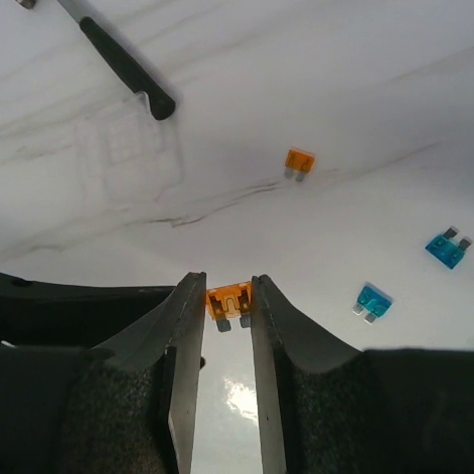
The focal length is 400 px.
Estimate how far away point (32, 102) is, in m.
0.410
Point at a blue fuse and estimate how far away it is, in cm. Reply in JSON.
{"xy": [444, 248], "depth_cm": 23.0}
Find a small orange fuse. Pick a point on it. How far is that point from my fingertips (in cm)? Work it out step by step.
Where the fingertips would meet: pixel (220, 283), depth ≈ 14.9 cm
Small orange fuse: pixel (300, 161), depth ≈ 27.1 cm
Ahead = object depth − fingertip depth = 27.1 − 14.9 = 12.2 cm
Right of the fingertips ≈ 5.0 cm
Down from the fingertips ≈ -6.8 cm
Straight-line distance = √(ahead² + right² + down²) = √(12.2² + 5.0² + (-6.8)²) = 14.8 cm
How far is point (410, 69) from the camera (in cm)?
24.3
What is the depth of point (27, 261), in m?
0.406
